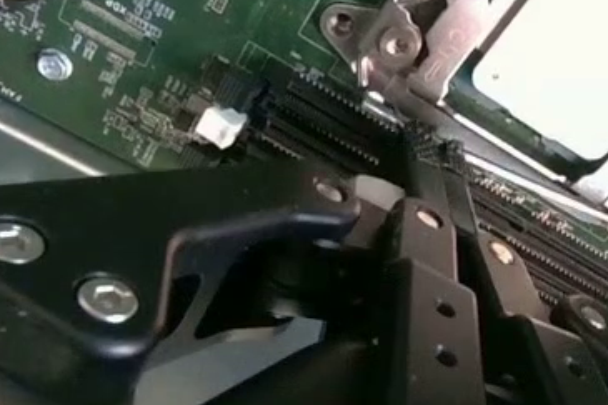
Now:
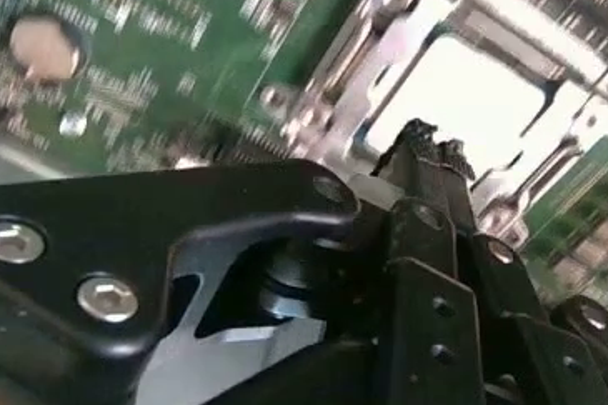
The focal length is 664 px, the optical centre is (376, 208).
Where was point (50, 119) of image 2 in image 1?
[24, 57]
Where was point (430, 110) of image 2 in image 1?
[568, 34]
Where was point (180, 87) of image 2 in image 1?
[207, 8]
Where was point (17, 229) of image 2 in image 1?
on the gripper
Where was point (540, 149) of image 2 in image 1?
out of view
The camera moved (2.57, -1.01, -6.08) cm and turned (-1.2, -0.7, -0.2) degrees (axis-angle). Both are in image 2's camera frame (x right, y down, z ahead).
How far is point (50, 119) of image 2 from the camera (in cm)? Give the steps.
In image 1: (24, 57)
Lens distortion: small
Without the rotation = (24, 57) rotated by (1.2, 0.7, 0.2) degrees = (33, 42)
Parallax in y = 42 − 119 = -77 px
Pixels from centre = 42 − 208 = -166 px
Depth = (focal length × move down − pixels from centre × move ahead) ÷ parallax = (664 × (-1.01) − (-166) × (-6.08)) ÷ (-77) = (-670.64 − 1009.28) ÷ (-77) = -1679.92 ÷ (-77) = 21.8 cm
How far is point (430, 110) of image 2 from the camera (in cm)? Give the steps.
In image 1: (568, 34)
Lens distortion: small
Without the rotation = (568, 34) rotated by (1.2, 0.7, 0.2) degrees = (579, 19)
Parallax in x = 579 − 430 = 149 px
Pixels from centre = 579 − 376 = 203 px
Depth = (focal length × move right − pixels from centre × move ahead) ÷ parallax = (664 × 2.57 − 203 × (-6.08)) ÷ 149 = (1706.48 − (-1234.24)) ÷ 149 = 2940.72 ÷ 149 = 19.7 cm
